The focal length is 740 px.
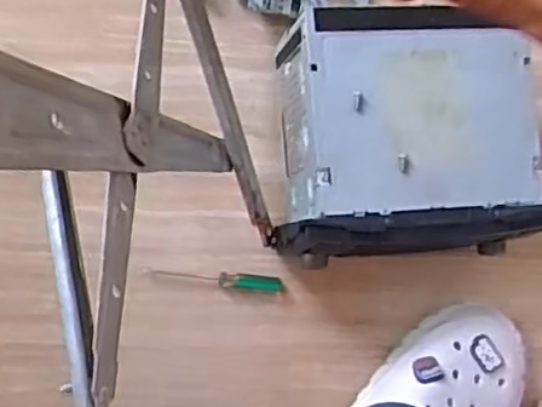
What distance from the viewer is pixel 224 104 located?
559 millimetres

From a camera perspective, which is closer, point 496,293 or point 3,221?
point 3,221

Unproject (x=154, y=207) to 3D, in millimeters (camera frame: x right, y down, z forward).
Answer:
(-97, 4, 614)

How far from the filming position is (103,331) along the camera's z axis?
39.8 centimetres

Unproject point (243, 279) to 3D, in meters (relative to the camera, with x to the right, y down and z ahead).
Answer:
(-0.023, 0.063, 0.621)

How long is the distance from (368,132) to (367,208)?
0.179ft

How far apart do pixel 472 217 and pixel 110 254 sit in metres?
0.274

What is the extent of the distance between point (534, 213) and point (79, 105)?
1.100 ft

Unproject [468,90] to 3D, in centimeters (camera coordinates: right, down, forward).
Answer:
(14.5, -8.3, 55.8)

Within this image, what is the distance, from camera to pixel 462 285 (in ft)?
2.281

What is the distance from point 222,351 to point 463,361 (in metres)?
0.195

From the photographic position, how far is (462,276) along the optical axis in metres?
0.693

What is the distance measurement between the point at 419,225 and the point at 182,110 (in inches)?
8.64

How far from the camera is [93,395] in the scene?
384 millimetres

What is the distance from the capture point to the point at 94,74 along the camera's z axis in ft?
1.979

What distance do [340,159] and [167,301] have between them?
19.6 centimetres

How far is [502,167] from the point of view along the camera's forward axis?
1.838 ft

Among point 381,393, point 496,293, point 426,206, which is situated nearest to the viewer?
point 426,206

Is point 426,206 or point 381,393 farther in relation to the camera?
point 381,393

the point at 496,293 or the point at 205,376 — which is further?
the point at 496,293

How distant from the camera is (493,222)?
0.550 m

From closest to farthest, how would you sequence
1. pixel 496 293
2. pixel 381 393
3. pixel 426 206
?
pixel 426 206 → pixel 381 393 → pixel 496 293

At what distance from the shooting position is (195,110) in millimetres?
621
